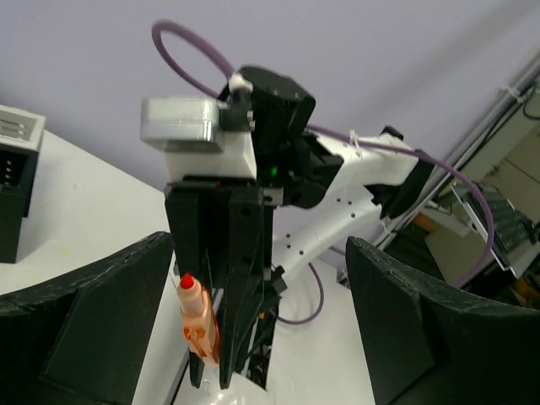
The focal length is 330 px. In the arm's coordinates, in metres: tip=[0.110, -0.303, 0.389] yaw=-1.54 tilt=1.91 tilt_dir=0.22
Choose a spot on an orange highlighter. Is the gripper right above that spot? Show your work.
Orange highlighter: at (201, 332)
Spot straight below the gripper: (207, 320)
Error right in the picture ≈ -0.001 m
Error up in the picture ≈ -0.007 m
Picture right, in the arm's axes = (cos(yaw), sin(yaw)) = (cos(-1.54), sin(-1.54)) = (0.031, -1.000)
Picture up, in the arm's axes = (-sin(yaw), cos(yaw)) = (1.000, 0.031)
Move = error right × picture right + error up × picture up = -0.001 × (0.031, -1.000) + (-0.007) × (1.000, 0.031) = (-0.007, 0.001) m
New position = tip + move = (0.110, -0.303) + (-0.007, 0.001) = (0.103, -0.302) m
Length of the move = √((-0.007)² + 0.001²) = 0.007 m
Lined up (within 0.02 m)? 0.007 < 0.02, so yes
